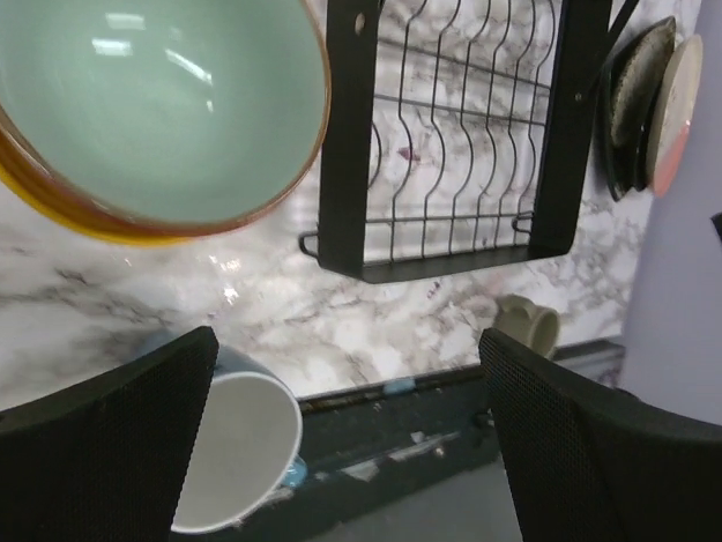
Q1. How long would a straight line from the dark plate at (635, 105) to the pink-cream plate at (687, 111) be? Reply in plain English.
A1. Between the dark plate at (635, 105) and the pink-cream plate at (687, 111), the distance is 17.6 centimetres.

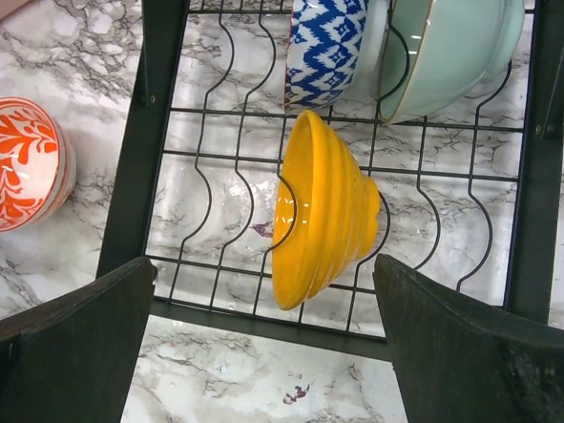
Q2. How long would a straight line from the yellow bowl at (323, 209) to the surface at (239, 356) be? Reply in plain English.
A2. Between the yellow bowl at (323, 209) and the surface at (239, 356), the distance is 18.2 centimetres.

